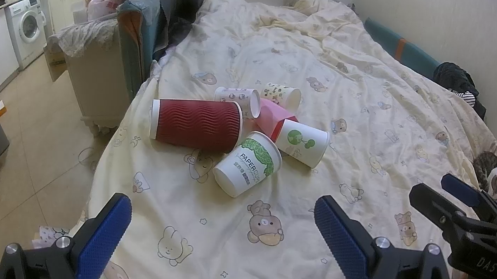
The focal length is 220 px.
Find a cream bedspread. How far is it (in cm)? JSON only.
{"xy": [291, 260], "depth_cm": 23.3}
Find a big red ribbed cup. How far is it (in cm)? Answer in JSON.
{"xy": [196, 125], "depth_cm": 30.4}
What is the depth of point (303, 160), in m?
0.347
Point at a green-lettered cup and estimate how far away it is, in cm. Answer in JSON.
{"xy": [249, 164], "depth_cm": 28.7}
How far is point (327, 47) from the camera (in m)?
0.891
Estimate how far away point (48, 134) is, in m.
0.990
